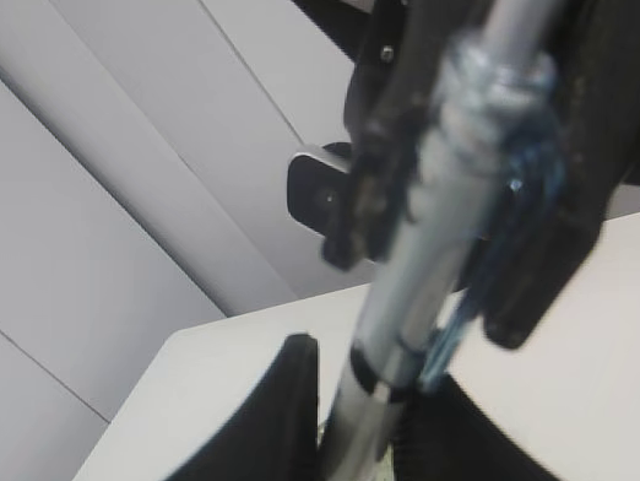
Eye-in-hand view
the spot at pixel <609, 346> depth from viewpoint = 66.2 cm.
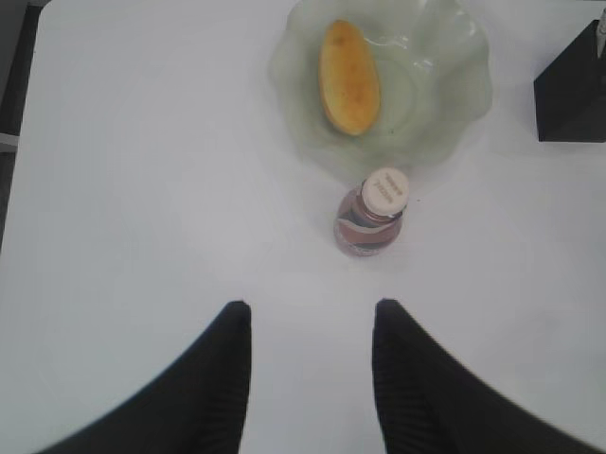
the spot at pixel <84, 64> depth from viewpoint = 52.0 cm.
